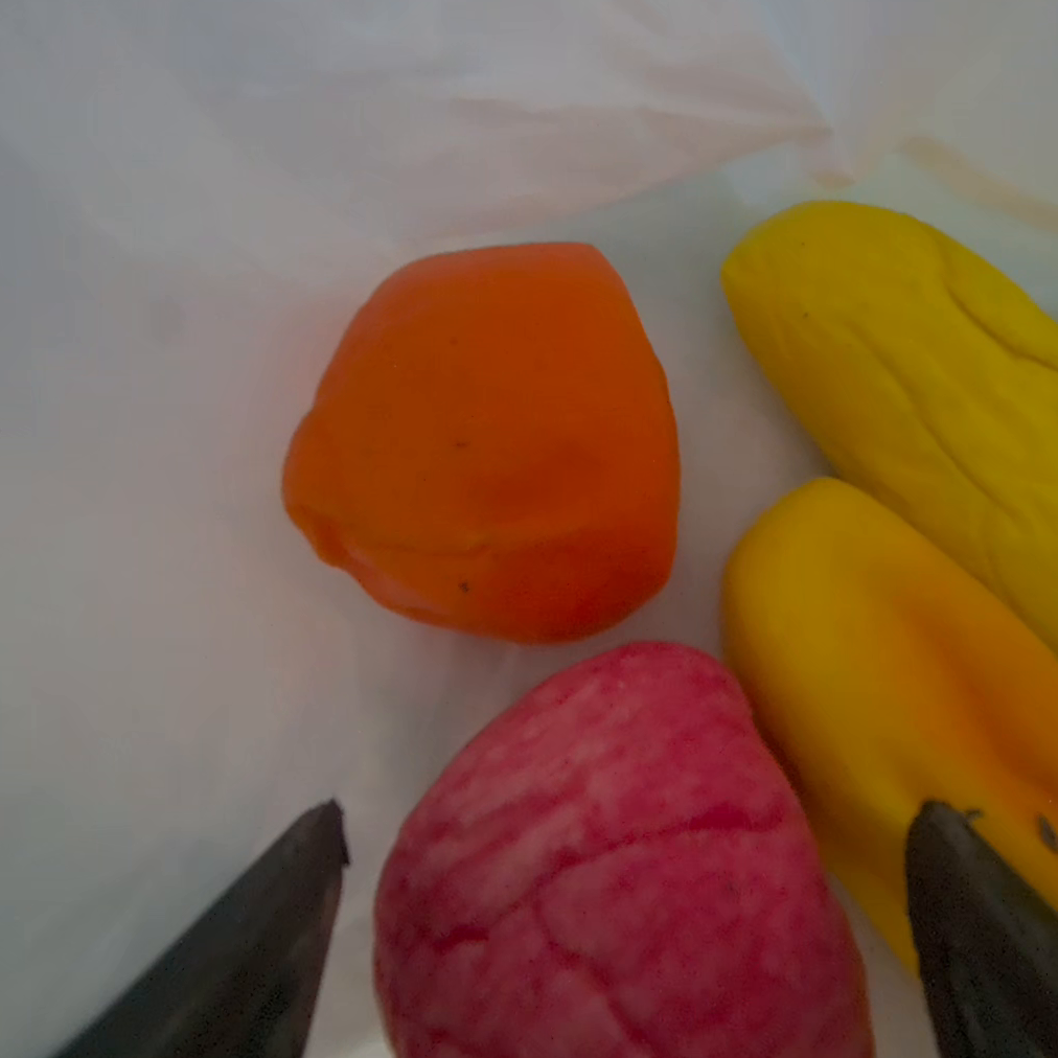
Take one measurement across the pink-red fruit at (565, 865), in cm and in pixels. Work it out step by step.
Physical size ~ 5.8 cm
Edges: (384, 865), (822, 865)
Size in pixels = 822 - 384 = 438 px
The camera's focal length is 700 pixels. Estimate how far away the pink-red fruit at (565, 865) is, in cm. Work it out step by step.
Distance = focal length * physical size / size in pixels = 700 * 5.8 / 438 = 9.3 cm
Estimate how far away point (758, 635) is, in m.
0.123
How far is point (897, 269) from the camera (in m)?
0.146
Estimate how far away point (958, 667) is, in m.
0.116
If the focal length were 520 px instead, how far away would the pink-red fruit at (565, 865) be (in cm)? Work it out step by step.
Distance = focal length * physical size / size in pixels = 520 * 5.8 / 438 = 6.9 cm
